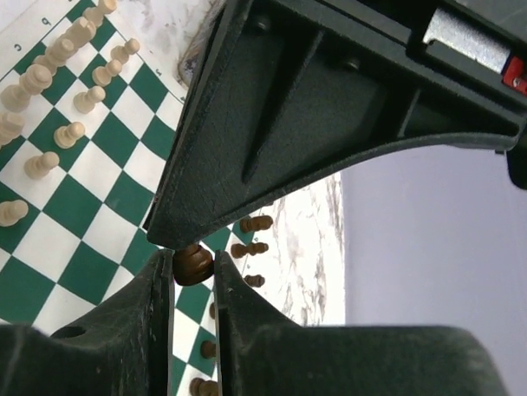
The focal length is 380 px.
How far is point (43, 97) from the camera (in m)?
0.283
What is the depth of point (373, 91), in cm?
11.8
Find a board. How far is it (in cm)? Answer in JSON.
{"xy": [71, 254], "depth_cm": 27.9}
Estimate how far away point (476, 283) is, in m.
0.512
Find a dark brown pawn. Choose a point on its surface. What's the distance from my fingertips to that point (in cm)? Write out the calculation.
Where the fingertips would meet: at (194, 258), depth ≈ 14.9 cm
Dark brown pawn: at (257, 223), depth ≈ 42.4 cm
Ahead = object depth - fingertip depth = 42.4 - 14.9 = 27.5 cm
Right of the fingertips ≈ 6.2 cm
Down from the fingertips ≈ -0.4 cm
Distance = √(ahead² + right² + down²) = √(27.5² + 6.2² + (-0.4)²) = 28.2 cm
